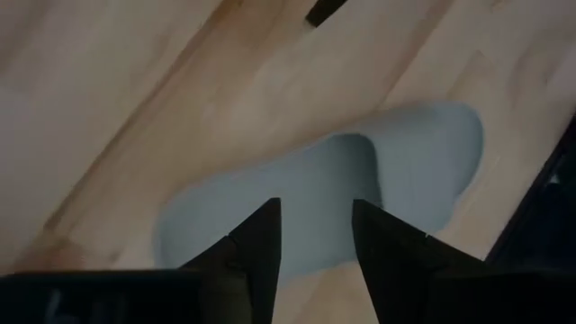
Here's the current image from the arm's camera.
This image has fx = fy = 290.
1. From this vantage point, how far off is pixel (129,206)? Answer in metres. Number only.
0.199
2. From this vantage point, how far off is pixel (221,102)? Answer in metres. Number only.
0.210
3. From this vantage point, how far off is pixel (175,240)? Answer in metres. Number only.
0.213
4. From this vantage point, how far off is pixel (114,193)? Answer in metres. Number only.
0.195
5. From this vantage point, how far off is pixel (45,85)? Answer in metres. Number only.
0.173
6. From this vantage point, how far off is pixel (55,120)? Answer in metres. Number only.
0.177
